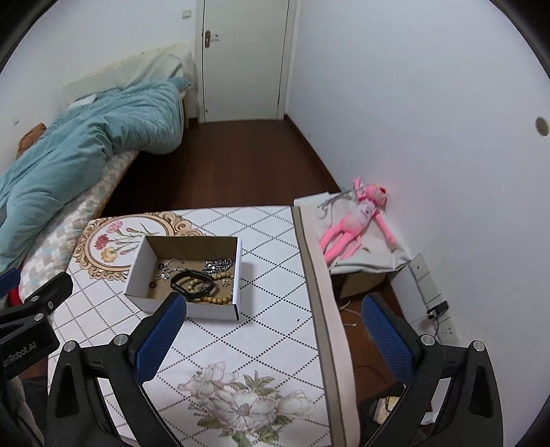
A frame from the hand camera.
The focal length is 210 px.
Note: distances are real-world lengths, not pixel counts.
Q1. Calculate the distance from pixel column 249, row 196 to pixel column 332, row 189.
A1. 0.51 m

Q2. For my depth test, please say which of pixel column 298, row 127 and pixel column 332, row 189 is the farther object.
A2. Pixel column 298, row 127

Q3. Which is nearer in depth, pixel column 120, row 322 or pixel column 100, row 144?
A3. Pixel column 120, row 322

Q4. Estimate the distance that separates pixel column 270, row 178 and pixel column 100, row 144.
A4. 1.02 m

Q5. How far away does pixel column 249, row 196 sit from the point where this was shot?
A5. 1.21 m

Q6. Give the depth of pixel column 270, row 178 relative to the camera.
A6. 1.34 m

